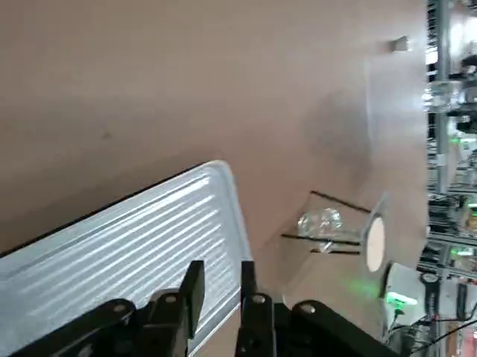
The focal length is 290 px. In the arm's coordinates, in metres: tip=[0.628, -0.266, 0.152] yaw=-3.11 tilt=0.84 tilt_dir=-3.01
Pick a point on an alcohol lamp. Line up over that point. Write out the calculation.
Alcohol lamp: at (320, 223)
Going straight down, the gripper lands at: (109, 233)
Gap right in the image: about 0.355 m
Gap up in the image: about -0.041 m (as if seen from straight overhead; perspective puts the point's pixel above the landing spot)
Image right, in the arm's axes = (cos(yaw), sin(yaw)) = (cos(-3.11), sin(-3.11)) = (-1.000, -0.032)
Image up, in the arm's axes = (-sin(yaw), cos(yaw)) = (0.032, -1.000)
Move = gap right * image right + gap up * image up = 0.355 * (-1.000, -0.032) + (-0.041) * (0.032, -1.000) = (-0.356, 0.030) m
Goal = tip + move = (0.628, -0.266) + (-0.356, 0.030) = (0.272, -0.236) m
Distance to move = sqrt((-0.356)^2 + 0.030^2) = 0.357 m
Lined up already (within 0.02 m)? 0.357 >= 0.02, so no
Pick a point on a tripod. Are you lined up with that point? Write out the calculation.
Tripod: at (375, 244)
Going straight down, the gripper lands at: (109, 233)
Gap right in the image: about 0.395 m
Gap up in the image: about -0.073 m
Image right, in the arm's axes = (cos(yaw), sin(yaw)) = (cos(-3.11), sin(-3.11)) = (-1.000, -0.032)
Image up, in the arm's axes = (-sin(yaw), cos(yaw)) = (0.032, -1.000)
Move = gap right * image right + gap up * image up = 0.395 * (-1.000, -0.032) + (-0.073) * (0.032, -1.000) = (-0.397, 0.060) m
Goal = tip + move = (0.628, -0.266) + (-0.397, 0.060) = (0.231, -0.206) m
Distance to move = sqrt((-0.397)^2 + 0.060^2) = 0.402 m
Lined up (within 0.02 m)? 0.402 >= 0.02, so no
